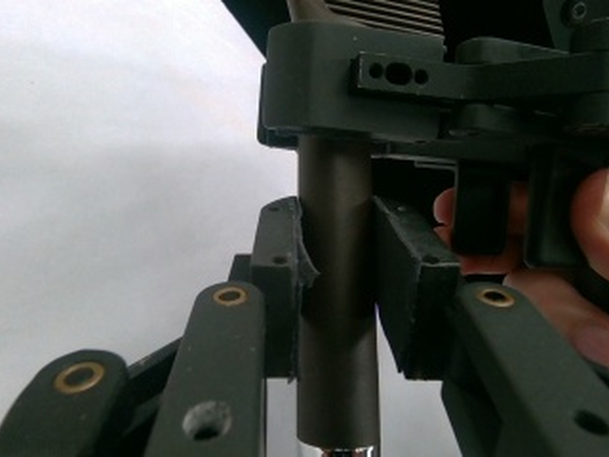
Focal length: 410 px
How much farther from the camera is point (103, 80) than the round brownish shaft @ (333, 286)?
122 millimetres.
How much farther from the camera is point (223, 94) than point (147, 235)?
116 millimetres.
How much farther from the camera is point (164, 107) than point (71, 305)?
98 millimetres.
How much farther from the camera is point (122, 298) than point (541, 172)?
43 millimetres.
